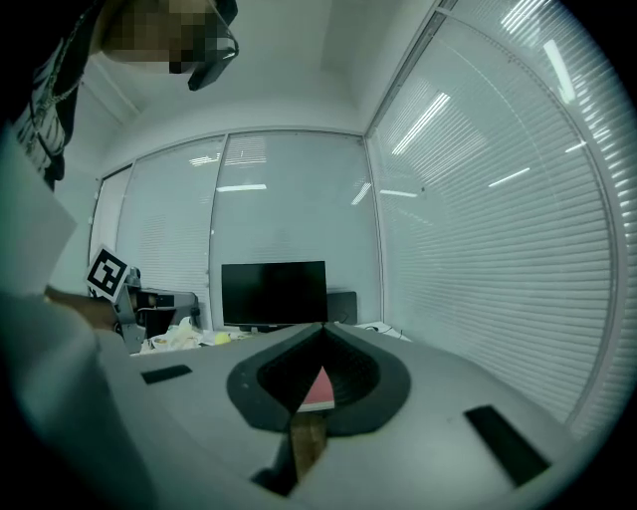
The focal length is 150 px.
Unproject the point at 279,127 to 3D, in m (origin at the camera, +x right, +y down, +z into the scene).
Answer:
(-0.374, -1.123, 1.101)

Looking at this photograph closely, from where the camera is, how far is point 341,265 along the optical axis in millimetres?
1056

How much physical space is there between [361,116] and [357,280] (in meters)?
1.58

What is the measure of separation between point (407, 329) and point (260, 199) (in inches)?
51.69

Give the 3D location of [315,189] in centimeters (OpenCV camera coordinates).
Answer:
(-4.3, -46.9, 109.1)

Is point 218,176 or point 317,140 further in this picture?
point 317,140

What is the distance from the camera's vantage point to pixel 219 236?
0.96m

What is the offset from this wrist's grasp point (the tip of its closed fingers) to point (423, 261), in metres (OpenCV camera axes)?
(0.536, -0.002, 0.578)

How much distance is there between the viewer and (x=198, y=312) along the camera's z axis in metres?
0.74

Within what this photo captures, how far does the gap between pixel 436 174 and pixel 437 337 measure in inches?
30.24

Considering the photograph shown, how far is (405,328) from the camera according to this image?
0.79m

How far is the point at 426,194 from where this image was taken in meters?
0.64

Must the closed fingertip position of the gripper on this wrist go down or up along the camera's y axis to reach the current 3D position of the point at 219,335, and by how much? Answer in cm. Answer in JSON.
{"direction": "down", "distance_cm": 42.2}

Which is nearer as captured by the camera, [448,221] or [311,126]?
[448,221]

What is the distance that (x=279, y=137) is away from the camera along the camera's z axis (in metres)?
1.11

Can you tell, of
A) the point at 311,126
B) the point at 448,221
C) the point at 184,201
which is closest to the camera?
the point at 448,221

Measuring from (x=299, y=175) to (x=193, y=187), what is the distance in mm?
897

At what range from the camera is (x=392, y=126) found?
78.8cm

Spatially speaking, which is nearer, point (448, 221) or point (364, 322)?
point (448, 221)

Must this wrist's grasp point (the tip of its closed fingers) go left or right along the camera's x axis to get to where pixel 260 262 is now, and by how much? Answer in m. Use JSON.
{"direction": "left", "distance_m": 0.407}

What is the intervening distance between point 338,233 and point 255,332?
89.7cm

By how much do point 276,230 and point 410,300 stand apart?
968 mm

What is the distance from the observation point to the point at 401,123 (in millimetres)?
701

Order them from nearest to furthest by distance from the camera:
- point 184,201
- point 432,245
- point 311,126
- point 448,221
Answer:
point 448,221 < point 432,245 < point 184,201 < point 311,126

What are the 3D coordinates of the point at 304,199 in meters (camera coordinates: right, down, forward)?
(-0.123, -0.383, 1.072)

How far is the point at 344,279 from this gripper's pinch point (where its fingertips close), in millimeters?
969

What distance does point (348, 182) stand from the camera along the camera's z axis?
113.5 cm
